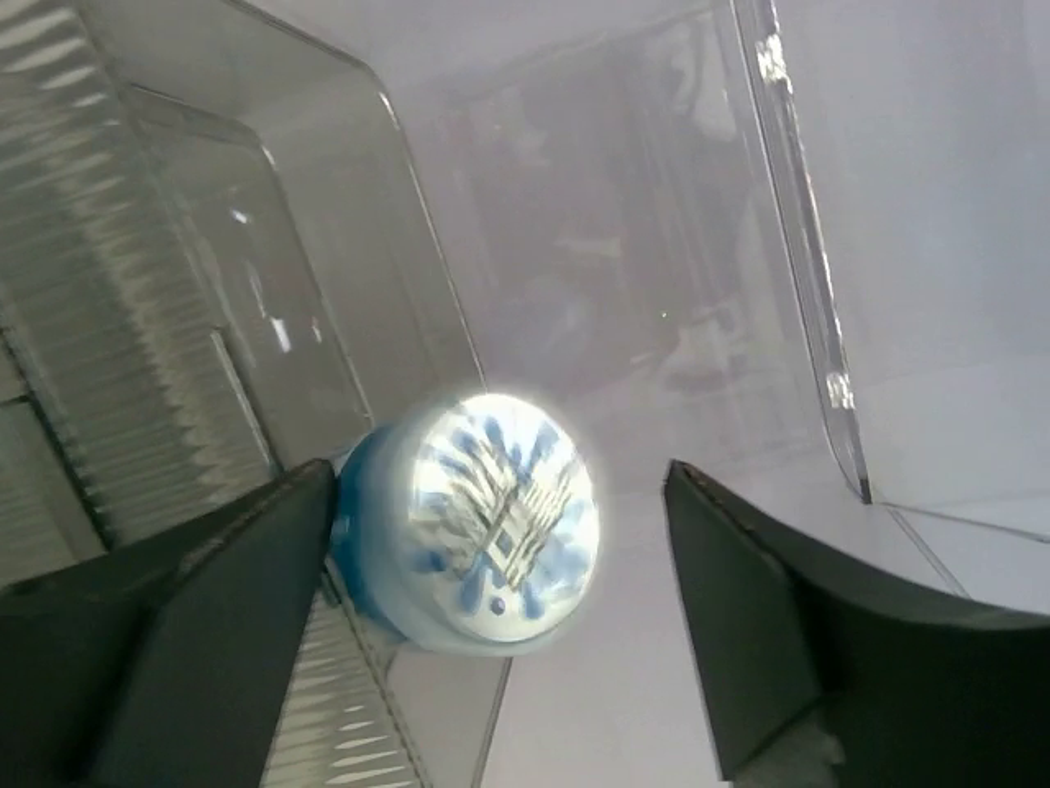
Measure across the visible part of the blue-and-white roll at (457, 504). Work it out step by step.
Actual span ≈ 6.3 cm
Endpoints: (417, 416), (524, 649)
Apparent span = √((524 - 417)² + (649 - 416)²) = 256 px
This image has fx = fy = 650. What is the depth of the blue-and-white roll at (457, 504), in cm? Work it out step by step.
Depth = focal length × actual span / apparent span = 650 × 6.3 / 256 = 16.0 cm
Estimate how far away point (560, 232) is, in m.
0.319
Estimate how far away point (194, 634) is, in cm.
8.9
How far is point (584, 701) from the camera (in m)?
0.388
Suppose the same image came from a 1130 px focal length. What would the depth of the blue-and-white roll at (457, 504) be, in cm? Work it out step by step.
Depth = focal length × actual span / apparent span = 1130 × 6.3 / 256 = 27.8 cm
